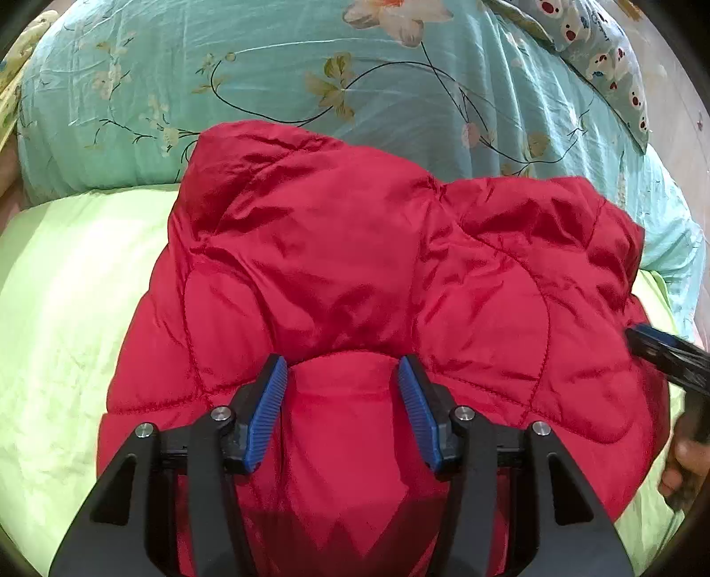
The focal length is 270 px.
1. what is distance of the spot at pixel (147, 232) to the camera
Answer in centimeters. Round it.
around 22cm
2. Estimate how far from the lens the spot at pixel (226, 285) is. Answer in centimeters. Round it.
around 13cm
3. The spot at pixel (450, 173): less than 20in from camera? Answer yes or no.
yes
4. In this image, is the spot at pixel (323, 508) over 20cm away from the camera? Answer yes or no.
no
